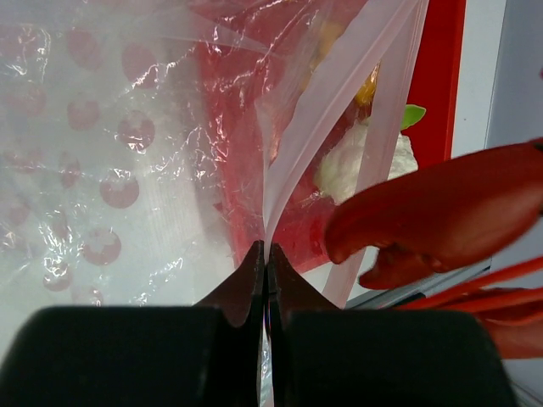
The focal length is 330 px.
[request] I want the one farther from the camera, the zip-top bag at (128, 170) or the spot at pixel (474, 50).
[reply] the spot at pixel (474, 50)
[request] I want the one farther from the camera, the spot at pixel (179, 214) or the spot at pixel (291, 248).
[reply] the spot at pixel (291, 248)
[request] I want the one farther from the camera, the spot at pixel (98, 142) or the spot at pixel (133, 300).
[reply] the spot at pixel (133, 300)
[request] I want the one farther from the camera, the spot at pixel (72, 66) or the spot at pixel (212, 120).
[reply] the spot at pixel (212, 120)
[request] Could you work out the distance between the spot at pixel (133, 300) and the zip-top bag at (128, 170)? Roughly is fine. Write numbers in words.
[reply] thirteen centimetres
[request] how far the spot at pixel (98, 142) from the spot at pixel (291, 248)
Roughly is fine. Write numbers in words.
[reply] twenty-two centimetres
[request] Distance of the spot at pixel (72, 66) relative to the spot at pixel (212, 120)? Roughly is fine. Write numbers in words.
[reply] twelve centimetres
